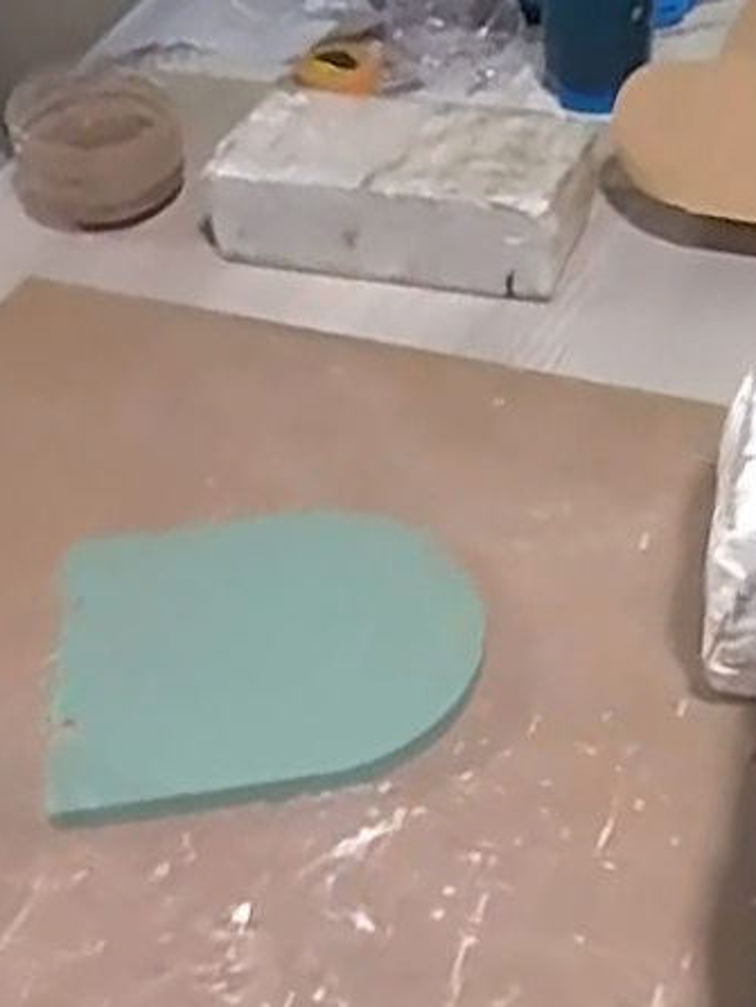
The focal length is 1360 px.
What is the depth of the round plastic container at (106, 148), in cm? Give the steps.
Edge pixels: (11, 148), (184, 148)
Actual size ≈ 10.5 cm
Size in the image = 184 − 11 = 173 px
Depth = focal length × actual size / size in the image = 1360 × 10.5 / 173 = 82.5 cm
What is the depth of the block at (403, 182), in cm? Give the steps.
Edge pixels: (203, 172), (590, 210)
Actual size ≈ 22.0 cm
Size in the image = √((590 − 203)² + (210 − 172)²) = 389 px
Depth = focal length × actual size / size in the image = 1360 × 22.0 / 389 = 76.9 cm
